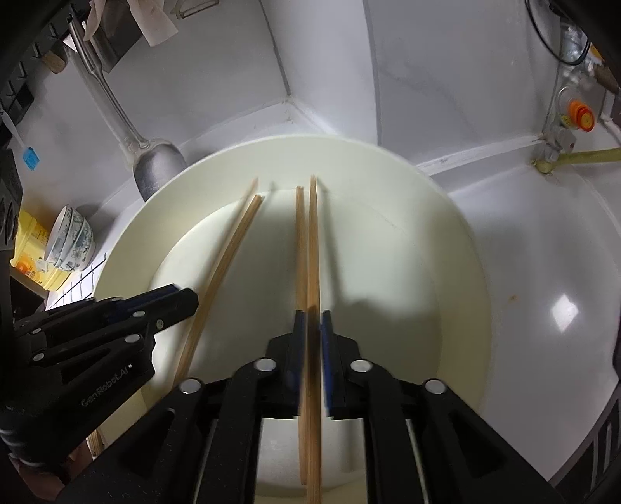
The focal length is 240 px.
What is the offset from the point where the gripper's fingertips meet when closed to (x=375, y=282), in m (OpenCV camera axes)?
(0.043, -0.024, 0.033)

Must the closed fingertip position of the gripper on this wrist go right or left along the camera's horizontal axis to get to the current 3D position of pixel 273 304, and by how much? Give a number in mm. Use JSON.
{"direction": "left", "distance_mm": 28}

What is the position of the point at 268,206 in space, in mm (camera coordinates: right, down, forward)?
(-41, -54, 216)

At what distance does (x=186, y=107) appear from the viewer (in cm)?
27.7

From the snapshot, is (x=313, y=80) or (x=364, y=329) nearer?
(x=364, y=329)

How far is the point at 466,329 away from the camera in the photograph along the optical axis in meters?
0.10

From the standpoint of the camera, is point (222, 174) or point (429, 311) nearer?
point (429, 311)

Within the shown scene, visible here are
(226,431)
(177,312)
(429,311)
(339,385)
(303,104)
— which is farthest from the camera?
(303,104)

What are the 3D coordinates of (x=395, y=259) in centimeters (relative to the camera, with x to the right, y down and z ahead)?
(6.0, -0.4, 16.6)

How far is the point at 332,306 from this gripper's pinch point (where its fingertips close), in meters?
0.03

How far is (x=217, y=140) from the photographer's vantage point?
0.34 metres

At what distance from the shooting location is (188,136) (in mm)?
318

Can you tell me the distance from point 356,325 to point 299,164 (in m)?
0.14

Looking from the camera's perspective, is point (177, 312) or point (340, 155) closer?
point (177, 312)

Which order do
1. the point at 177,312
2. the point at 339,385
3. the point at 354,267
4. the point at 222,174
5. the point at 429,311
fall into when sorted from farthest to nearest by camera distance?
1. the point at 222,174
2. the point at 354,267
3. the point at 429,311
4. the point at 177,312
5. the point at 339,385

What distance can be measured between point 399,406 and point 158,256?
245 millimetres

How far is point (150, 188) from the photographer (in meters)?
0.28

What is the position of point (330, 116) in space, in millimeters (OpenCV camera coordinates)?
(20, -161, 223)

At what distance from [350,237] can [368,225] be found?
1.8 cm

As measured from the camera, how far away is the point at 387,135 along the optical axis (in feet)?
0.51

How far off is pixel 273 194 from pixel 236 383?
0.622 feet

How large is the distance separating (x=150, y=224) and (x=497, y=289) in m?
0.32

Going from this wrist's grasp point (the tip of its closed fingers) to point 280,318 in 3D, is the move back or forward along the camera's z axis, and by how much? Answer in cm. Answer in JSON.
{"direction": "forward", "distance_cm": 3.4}

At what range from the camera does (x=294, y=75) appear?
0.25 meters

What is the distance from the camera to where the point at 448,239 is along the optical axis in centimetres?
12.2

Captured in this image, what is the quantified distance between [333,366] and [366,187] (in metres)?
0.14

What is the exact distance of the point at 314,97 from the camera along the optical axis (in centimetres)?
23.6
